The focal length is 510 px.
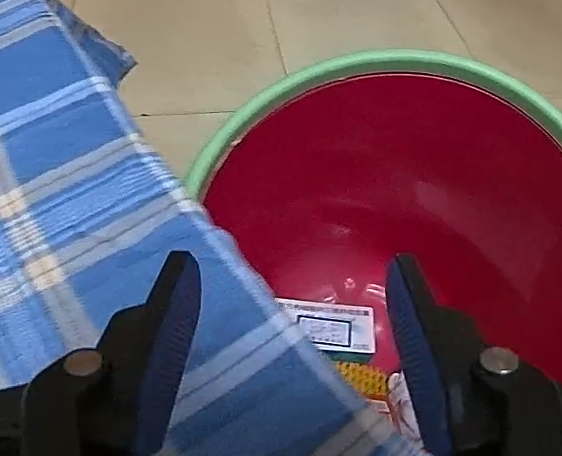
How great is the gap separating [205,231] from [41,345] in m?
0.08

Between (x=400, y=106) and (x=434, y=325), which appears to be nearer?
(x=434, y=325)

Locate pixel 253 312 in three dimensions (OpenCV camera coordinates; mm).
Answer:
(-10, 31, 184)

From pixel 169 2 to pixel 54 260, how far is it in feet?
3.78

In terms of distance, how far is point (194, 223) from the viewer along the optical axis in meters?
0.20

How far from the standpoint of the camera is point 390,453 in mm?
160

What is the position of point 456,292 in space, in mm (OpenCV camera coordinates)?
(148, 59, 417)

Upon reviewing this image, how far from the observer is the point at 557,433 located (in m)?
0.06

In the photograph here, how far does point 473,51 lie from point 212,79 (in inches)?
26.63

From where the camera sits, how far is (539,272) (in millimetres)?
311

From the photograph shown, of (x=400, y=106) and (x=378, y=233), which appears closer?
(x=400, y=106)

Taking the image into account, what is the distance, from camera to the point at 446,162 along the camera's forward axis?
336 millimetres

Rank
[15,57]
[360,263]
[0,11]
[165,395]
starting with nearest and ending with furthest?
1. [165,395]
2. [15,57]
3. [0,11]
4. [360,263]

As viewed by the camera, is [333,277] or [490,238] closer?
[490,238]

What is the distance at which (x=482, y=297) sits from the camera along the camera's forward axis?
15.00 inches

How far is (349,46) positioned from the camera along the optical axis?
3.742 ft

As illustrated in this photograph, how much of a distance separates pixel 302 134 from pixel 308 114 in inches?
0.56

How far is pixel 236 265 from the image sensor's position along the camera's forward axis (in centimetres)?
19.4

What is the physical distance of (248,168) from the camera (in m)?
0.29

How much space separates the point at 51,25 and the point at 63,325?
183mm

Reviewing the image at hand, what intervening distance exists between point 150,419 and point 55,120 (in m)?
0.18

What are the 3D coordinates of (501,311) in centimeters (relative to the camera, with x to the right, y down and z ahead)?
(16.3, 6.8, 35.5)

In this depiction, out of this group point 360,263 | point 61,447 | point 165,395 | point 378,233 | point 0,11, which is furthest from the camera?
point 360,263
